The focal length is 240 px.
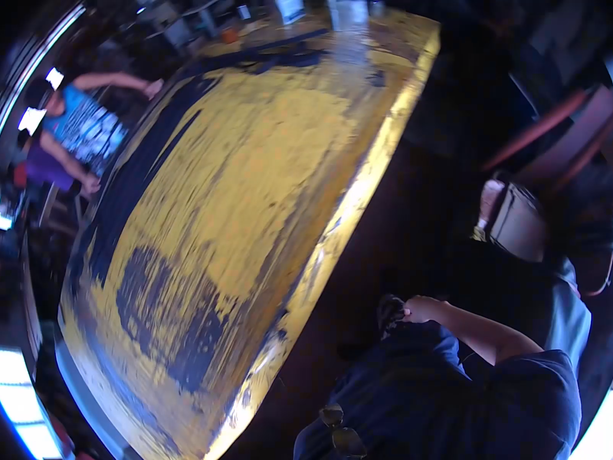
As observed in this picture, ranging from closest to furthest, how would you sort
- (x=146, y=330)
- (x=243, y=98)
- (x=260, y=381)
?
(x=260, y=381)
(x=146, y=330)
(x=243, y=98)

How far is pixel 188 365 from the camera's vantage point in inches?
19.74

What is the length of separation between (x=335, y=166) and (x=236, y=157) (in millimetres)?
279

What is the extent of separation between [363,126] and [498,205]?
641 mm

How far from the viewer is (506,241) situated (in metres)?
0.664

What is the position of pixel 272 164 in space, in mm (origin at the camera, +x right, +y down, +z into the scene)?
(-91, -171, 595)

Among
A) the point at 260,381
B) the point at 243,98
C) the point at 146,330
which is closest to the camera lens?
the point at 260,381

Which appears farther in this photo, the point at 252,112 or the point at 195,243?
the point at 252,112

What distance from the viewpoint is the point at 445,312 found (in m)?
0.397

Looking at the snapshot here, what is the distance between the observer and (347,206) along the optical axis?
21.26 inches

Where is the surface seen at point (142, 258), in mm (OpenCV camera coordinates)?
(-527, 81, 616)

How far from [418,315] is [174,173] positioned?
803 mm

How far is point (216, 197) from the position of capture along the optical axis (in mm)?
603

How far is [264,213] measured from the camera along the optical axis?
55.8cm

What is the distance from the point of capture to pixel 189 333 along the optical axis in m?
0.519

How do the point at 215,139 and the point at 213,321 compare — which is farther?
the point at 215,139

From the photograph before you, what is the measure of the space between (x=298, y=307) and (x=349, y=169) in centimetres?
34.1

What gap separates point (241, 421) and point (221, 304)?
339 millimetres

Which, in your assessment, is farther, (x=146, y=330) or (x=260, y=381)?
(x=146, y=330)

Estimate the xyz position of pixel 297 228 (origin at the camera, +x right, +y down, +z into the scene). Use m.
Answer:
(-0.020, -0.003, 0.530)

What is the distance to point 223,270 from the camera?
0.543 m

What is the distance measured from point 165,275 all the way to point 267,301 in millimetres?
332

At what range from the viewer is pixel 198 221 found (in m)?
0.596
